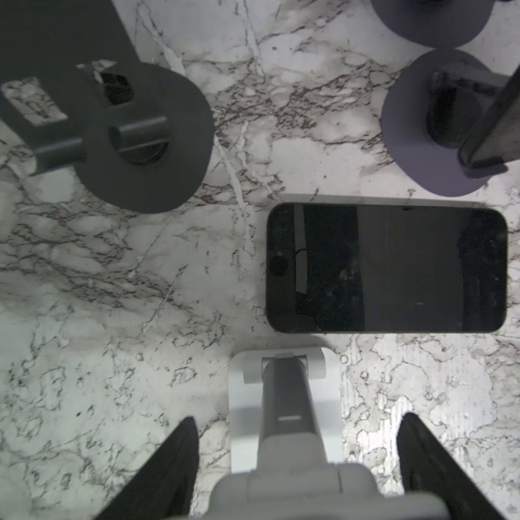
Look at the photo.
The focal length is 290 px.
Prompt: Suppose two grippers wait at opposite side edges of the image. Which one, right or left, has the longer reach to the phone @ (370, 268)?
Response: left

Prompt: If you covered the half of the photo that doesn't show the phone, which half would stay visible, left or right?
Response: right

